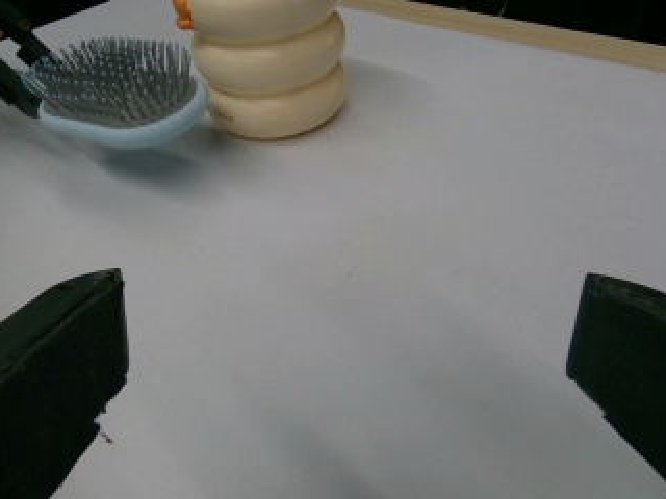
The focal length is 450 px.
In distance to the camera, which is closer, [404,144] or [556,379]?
[556,379]

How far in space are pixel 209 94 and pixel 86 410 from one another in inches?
9.35

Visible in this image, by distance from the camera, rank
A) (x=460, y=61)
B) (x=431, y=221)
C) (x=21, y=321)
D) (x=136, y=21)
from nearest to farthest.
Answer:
(x=21, y=321) < (x=431, y=221) < (x=460, y=61) < (x=136, y=21)

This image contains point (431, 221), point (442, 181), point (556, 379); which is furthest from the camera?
point (442, 181)

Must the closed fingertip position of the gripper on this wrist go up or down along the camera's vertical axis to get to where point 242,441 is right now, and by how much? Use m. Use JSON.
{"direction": "down", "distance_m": 0.066}

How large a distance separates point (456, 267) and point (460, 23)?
35.5 centimetres

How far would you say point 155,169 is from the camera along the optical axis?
0.298 metres

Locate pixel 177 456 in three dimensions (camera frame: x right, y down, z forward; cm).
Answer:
(-5.8, 7.8, 16.6)

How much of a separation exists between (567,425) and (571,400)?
1.0 cm

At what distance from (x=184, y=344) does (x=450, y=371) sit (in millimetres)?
115

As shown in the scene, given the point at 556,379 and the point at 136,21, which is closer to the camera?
the point at 556,379

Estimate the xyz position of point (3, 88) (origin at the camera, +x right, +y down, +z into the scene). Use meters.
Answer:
(-0.213, -0.105, 0.276)

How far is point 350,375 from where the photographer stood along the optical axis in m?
0.185

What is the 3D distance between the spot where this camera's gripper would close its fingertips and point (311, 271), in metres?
0.114

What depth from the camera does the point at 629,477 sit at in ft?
0.505

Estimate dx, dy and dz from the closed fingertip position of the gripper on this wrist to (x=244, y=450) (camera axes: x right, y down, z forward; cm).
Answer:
(-3.4, 6.8, 5.3)

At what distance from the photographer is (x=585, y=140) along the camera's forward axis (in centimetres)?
28.5

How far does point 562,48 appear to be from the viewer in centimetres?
41.3

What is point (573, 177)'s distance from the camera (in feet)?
0.858

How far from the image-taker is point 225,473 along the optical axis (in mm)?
161

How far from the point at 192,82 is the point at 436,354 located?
20.8 centimetres

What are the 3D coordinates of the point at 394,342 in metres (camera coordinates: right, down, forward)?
(0.026, 0.039, 0.195)

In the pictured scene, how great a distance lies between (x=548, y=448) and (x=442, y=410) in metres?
0.036

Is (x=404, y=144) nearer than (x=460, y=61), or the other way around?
(x=404, y=144)

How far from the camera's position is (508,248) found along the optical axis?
8.97 inches

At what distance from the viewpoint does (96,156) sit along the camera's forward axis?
0.314 meters

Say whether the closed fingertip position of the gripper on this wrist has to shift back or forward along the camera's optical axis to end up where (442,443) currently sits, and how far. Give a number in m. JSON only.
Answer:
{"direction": "forward", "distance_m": 0.052}
